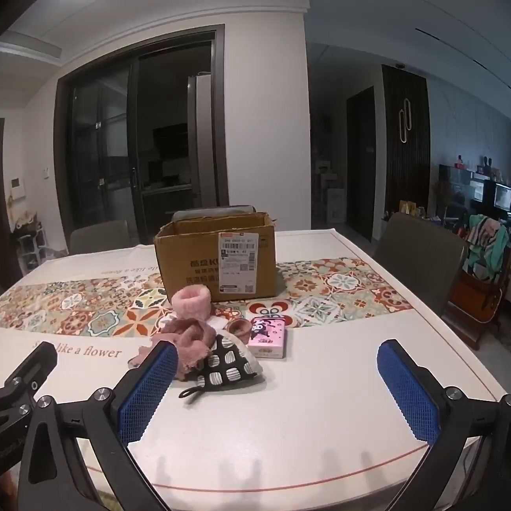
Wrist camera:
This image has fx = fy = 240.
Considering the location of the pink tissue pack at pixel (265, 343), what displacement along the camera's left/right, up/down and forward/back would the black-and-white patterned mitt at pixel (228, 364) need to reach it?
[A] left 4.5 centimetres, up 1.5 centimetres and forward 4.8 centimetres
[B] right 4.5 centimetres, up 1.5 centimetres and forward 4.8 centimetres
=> B
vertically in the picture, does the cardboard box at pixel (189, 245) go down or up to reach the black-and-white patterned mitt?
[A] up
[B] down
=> B
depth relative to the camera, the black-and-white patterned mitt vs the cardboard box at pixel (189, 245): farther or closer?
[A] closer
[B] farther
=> A
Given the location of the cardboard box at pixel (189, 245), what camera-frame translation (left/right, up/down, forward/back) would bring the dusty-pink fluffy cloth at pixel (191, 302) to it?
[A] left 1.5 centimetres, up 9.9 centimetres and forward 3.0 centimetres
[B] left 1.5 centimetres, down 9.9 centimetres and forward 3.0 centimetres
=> A
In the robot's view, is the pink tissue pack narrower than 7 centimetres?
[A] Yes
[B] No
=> A
